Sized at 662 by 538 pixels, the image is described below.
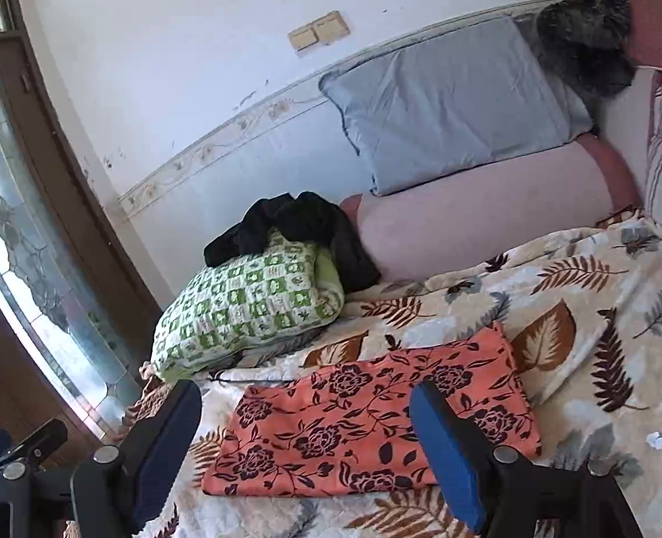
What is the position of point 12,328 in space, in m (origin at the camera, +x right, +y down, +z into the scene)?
(-0.983, 0.171, 0.731)

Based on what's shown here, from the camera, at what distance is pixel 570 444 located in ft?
0.996

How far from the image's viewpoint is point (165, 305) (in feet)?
4.518

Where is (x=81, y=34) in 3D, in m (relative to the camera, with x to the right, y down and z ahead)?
(-1.009, -1.023, 0.929)

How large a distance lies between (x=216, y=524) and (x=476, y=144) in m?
0.940

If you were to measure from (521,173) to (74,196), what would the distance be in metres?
1.499

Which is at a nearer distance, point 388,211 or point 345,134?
point 388,211

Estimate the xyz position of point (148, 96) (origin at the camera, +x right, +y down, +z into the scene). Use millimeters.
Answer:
(-655, -652, 1042)

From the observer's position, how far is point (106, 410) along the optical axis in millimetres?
977

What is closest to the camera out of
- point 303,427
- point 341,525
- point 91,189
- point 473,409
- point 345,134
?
point 341,525

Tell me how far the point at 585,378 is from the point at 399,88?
76.0 centimetres

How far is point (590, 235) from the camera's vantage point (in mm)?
615

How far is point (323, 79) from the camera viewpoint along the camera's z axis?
884 millimetres

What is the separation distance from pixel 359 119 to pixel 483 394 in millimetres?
715

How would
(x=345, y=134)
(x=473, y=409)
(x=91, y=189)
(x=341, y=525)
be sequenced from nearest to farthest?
(x=341, y=525)
(x=473, y=409)
(x=345, y=134)
(x=91, y=189)

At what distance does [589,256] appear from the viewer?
1.876 ft

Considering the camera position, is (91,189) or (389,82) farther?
(91,189)

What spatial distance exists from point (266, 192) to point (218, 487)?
35.87 inches

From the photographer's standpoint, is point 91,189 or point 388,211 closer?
point 388,211

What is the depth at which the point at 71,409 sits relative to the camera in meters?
0.836

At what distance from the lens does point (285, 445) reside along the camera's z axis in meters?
0.475

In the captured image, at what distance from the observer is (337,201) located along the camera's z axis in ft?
3.550

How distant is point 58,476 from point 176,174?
128.0 centimetres
